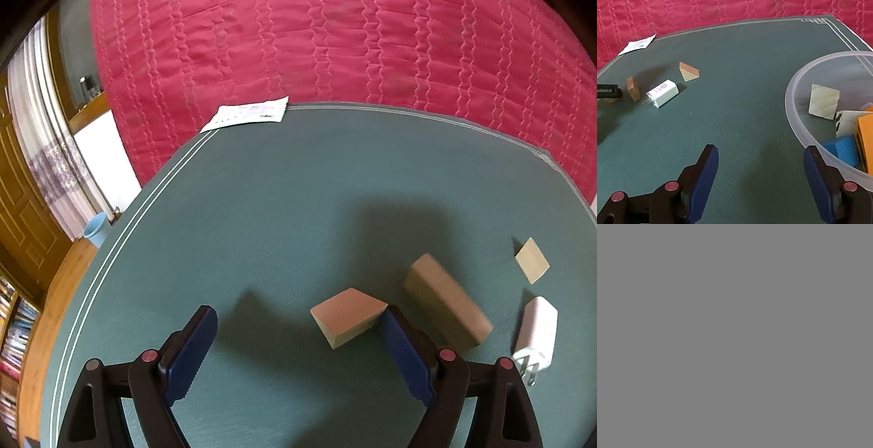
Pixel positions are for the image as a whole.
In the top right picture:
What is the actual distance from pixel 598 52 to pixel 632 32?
0.932 ft

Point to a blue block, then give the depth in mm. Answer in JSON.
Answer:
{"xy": [842, 148], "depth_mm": 137}

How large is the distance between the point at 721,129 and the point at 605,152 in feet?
0.590

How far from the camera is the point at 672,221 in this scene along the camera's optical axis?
0.060 metres

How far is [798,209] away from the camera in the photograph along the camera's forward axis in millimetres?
134

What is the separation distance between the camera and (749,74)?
0.308 meters

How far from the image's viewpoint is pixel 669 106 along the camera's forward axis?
0.282m

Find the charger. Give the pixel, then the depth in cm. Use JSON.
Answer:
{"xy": [662, 89], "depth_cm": 28.3}

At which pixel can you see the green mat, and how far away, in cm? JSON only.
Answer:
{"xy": [759, 81], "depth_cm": 28.5}

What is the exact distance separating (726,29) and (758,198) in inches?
19.76

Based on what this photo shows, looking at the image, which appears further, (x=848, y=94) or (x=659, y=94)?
(x=659, y=94)

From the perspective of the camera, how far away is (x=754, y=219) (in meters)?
0.136

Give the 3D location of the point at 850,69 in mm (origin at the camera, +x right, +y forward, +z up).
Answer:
(163, 235, 60)

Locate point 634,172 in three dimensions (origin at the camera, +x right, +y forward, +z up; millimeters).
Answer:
(-118, 195, -71)

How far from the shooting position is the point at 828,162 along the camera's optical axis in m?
0.121

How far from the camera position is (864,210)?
0.054 m

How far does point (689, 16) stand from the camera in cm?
62.6

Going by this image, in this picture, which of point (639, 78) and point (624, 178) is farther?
point (639, 78)

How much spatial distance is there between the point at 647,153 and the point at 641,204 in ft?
0.508

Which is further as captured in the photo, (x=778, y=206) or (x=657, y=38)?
(x=657, y=38)
